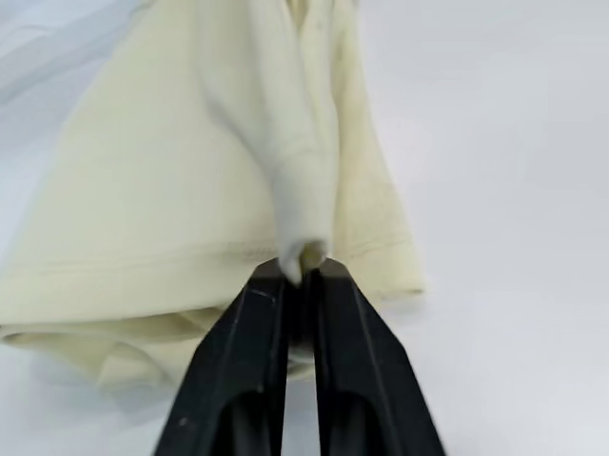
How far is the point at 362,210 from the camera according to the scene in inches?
4.51

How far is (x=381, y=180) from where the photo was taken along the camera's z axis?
0.403 feet

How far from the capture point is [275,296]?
69 millimetres

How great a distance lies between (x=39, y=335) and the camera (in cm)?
12.6

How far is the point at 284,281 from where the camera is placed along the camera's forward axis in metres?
0.075

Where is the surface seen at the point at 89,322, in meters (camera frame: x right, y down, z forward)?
(-0.085, 0.031, 0.115)

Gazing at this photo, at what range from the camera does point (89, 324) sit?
115mm

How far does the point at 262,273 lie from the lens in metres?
0.075

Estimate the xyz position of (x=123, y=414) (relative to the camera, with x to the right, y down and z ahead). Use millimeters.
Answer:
(-77, 72, 122)

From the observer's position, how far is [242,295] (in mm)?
67

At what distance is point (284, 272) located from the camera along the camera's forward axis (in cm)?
8.0

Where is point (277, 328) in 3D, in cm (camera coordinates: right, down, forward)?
(-0.6, 1.8, 6.3)
